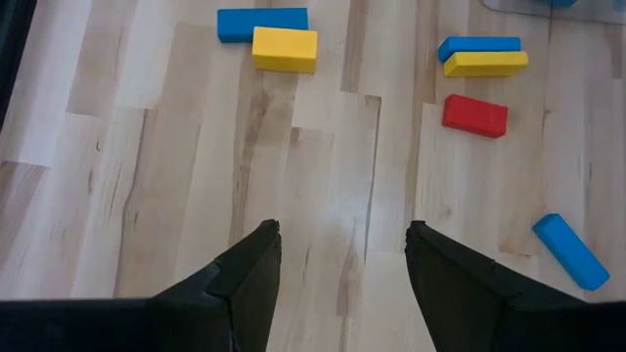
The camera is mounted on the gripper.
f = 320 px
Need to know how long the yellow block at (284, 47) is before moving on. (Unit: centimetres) roughly 5.9 cm
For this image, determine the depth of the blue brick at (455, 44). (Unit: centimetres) roughly 31.4 cm
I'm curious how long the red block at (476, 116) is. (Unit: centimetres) roughly 6.3 cm
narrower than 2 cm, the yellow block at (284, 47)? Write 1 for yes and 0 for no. 0
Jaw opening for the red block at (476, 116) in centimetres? roughly 3.2 cm
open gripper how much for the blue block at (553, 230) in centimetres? roughly 2.7 cm
